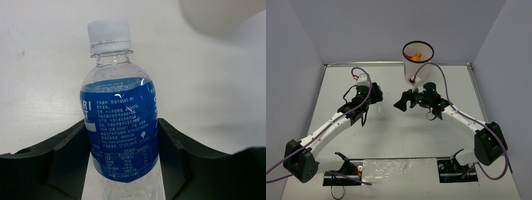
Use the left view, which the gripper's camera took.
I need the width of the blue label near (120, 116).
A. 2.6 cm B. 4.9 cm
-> B
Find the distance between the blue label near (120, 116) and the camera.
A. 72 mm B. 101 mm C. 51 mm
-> B
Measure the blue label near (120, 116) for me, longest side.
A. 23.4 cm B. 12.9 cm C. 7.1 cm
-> C
